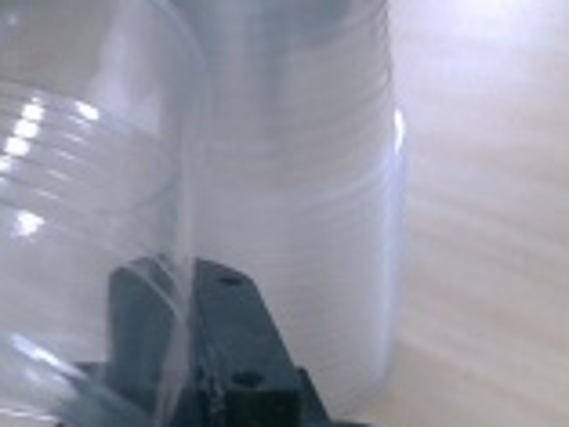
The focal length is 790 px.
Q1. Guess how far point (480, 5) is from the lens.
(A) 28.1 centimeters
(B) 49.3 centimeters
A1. (B)

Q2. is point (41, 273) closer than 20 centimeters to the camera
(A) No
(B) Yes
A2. (B)

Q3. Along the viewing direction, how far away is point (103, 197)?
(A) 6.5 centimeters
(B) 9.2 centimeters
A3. (B)

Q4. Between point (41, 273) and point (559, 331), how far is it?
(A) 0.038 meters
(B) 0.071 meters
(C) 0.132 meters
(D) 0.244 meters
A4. (D)

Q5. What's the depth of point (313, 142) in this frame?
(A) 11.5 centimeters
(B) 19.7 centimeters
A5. (B)

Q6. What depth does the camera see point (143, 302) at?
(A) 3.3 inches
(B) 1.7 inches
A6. (A)

